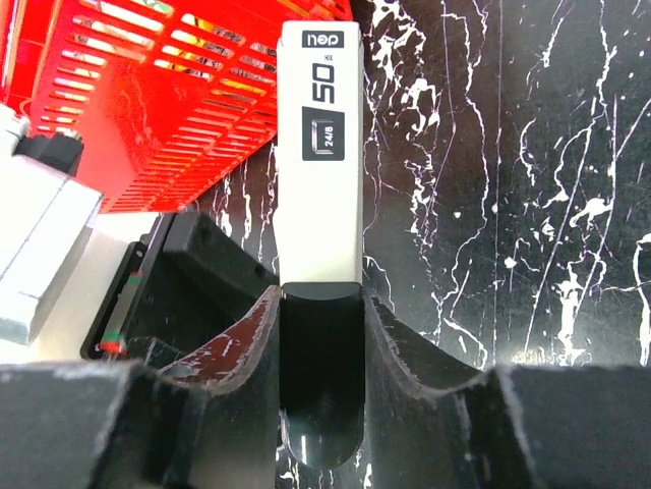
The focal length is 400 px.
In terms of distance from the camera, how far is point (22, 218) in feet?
0.314

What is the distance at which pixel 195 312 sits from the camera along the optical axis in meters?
0.168

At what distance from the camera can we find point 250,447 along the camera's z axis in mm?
84

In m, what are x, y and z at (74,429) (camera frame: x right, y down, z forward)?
(-0.021, 0.015, 0.032)

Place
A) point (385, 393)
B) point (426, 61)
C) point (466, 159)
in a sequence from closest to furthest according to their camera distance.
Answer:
point (385, 393)
point (466, 159)
point (426, 61)

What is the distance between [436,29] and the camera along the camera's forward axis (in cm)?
29.0

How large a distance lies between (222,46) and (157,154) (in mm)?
171

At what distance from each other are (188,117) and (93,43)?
0.106m

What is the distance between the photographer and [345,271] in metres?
0.139

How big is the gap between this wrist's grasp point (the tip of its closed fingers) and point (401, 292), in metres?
0.173

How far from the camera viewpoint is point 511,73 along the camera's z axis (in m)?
0.250

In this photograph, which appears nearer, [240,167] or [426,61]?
[426,61]

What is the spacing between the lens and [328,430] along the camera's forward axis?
0.457 ft

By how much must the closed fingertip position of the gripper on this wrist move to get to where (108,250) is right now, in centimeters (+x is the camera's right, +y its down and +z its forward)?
(-8.2, -1.9, 0.1)

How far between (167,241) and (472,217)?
7.74 inches

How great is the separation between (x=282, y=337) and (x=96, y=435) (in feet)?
0.334

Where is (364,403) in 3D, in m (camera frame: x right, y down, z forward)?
(0.013, 0.056, 0.144)

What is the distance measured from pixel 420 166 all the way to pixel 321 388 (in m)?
0.209

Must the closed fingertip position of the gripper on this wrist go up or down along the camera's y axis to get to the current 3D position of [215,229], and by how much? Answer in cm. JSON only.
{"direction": "up", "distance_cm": 2.7}

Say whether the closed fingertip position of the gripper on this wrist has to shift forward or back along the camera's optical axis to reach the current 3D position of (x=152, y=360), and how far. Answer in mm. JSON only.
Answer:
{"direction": "back", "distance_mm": 19}

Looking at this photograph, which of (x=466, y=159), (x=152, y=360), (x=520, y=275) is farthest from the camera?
(x=466, y=159)

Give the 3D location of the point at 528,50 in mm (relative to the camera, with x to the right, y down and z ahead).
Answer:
(122, -122, 243)

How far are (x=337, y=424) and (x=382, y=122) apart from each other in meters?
0.253

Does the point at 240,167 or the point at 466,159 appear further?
the point at 240,167

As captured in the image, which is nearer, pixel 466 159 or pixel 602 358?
pixel 602 358

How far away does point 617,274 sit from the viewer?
209 millimetres

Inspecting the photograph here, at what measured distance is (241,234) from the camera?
484mm
